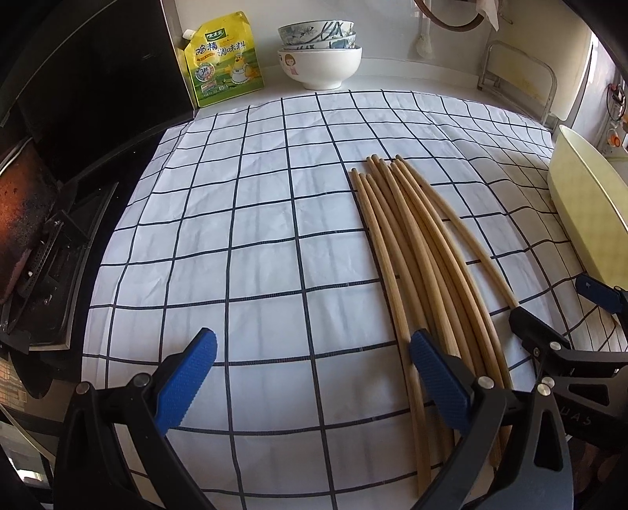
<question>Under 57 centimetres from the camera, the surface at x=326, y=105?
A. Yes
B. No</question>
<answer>A.</answer>
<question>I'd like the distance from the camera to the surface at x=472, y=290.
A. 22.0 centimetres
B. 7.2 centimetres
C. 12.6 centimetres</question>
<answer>C.</answer>
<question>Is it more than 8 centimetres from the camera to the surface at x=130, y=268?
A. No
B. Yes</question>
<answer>B.</answer>
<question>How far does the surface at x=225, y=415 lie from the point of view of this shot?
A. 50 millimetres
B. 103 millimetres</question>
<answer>B.</answer>
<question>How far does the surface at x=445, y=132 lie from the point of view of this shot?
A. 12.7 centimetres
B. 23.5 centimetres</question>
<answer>B.</answer>
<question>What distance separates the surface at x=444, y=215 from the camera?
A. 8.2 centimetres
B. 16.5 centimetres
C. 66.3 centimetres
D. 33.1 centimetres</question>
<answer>B.</answer>
